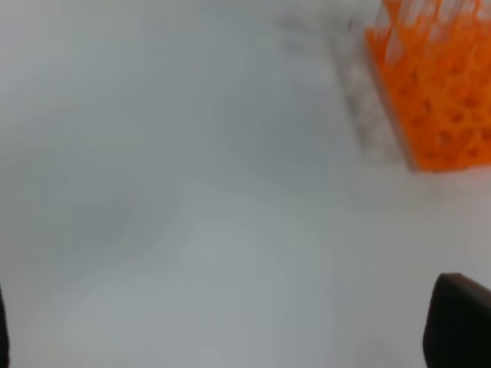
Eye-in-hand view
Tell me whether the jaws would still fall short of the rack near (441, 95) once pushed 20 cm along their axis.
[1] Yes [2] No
[1] Yes
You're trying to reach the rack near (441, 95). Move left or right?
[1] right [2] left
[1] right
